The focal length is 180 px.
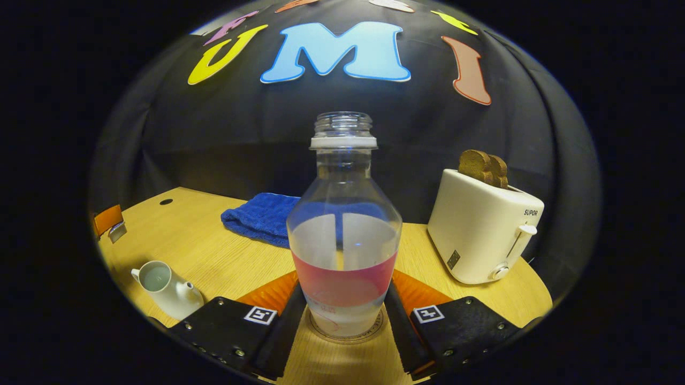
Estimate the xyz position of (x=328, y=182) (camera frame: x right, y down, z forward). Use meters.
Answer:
(-0.007, -0.008, 0.083)

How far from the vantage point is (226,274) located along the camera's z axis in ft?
0.56

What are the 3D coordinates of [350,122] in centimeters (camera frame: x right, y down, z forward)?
(0.3, -4.1, 7.5)

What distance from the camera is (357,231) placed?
7.3cm

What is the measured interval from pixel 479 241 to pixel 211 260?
0.38m

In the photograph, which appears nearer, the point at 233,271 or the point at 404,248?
the point at 233,271

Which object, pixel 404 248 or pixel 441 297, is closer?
pixel 441 297

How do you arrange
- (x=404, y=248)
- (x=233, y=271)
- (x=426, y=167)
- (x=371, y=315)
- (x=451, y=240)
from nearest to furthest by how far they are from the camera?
(x=371, y=315), (x=233, y=271), (x=451, y=240), (x=404, y=248), (x=426, y=167)

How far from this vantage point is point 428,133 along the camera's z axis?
1.037ft

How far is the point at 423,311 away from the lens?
6.3cm

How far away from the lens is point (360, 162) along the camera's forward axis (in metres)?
0.08

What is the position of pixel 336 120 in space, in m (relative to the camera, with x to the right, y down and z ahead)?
(-0.003, -0.043, 0.075)

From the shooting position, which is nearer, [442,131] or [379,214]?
[379,214]

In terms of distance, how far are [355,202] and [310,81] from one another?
14.61 inches

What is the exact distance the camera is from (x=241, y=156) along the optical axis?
0.37m

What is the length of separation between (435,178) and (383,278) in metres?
0.34

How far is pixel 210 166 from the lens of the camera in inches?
15.45

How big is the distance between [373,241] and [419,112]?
14.05 inches

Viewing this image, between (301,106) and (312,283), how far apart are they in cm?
36.9

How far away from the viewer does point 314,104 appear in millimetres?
311

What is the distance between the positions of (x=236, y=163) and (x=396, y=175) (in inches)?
15.83

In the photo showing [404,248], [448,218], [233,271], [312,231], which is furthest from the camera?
[404,248]

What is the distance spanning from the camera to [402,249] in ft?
0.93
